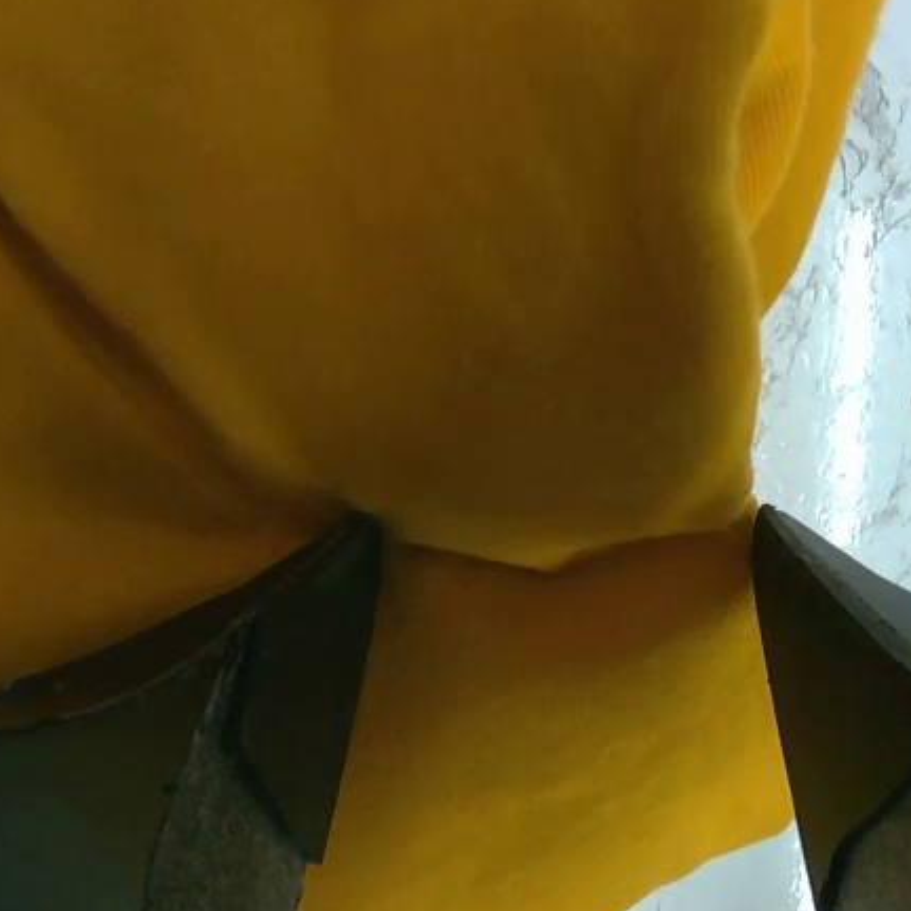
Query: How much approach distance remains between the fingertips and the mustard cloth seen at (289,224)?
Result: 18 mm
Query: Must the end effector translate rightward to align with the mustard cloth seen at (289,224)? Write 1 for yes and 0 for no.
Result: 0
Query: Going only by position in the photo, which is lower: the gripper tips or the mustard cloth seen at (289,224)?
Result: the gripper tips
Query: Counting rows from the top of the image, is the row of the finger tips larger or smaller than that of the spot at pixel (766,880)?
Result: smaller
